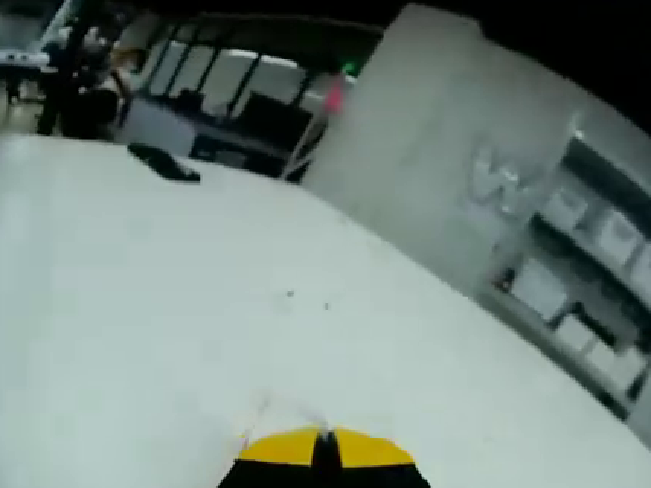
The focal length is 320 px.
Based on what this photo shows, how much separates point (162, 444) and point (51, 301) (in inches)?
4.80

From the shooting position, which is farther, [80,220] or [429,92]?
[429,92]

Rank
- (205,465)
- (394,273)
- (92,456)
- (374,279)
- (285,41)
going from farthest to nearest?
(285,41) → (394,273) → (374,279) → (205,465) → (92,456)

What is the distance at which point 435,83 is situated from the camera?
2.457m

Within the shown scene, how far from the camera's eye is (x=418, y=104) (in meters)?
2.539

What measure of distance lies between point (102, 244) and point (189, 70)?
521.7 centimetres

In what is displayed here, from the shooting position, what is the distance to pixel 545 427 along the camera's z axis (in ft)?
1.010

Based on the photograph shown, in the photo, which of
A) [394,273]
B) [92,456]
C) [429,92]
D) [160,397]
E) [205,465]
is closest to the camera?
[92,456]

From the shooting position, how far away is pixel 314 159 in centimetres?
307.9

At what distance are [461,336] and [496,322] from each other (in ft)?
1.029

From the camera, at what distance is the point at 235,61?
395.7 centimetres

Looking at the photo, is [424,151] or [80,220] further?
[424,151]

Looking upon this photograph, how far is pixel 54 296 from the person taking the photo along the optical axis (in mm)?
155

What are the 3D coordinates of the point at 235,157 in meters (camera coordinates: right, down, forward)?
(-0.710, -0.700, 2.451)

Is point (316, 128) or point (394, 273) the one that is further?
point (316, 128)

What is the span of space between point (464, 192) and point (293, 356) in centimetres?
243.3

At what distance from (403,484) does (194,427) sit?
121 millimetres

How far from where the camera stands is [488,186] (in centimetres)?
224.1

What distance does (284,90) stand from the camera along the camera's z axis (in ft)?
11.952

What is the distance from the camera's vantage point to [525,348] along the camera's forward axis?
2.063 feet

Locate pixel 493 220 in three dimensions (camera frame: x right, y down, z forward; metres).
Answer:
(1.272, -0.206, 2.221)

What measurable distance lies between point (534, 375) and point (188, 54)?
5664 millimetres

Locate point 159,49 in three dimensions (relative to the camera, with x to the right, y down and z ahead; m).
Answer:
(-2.757, -3.411, 4.231)
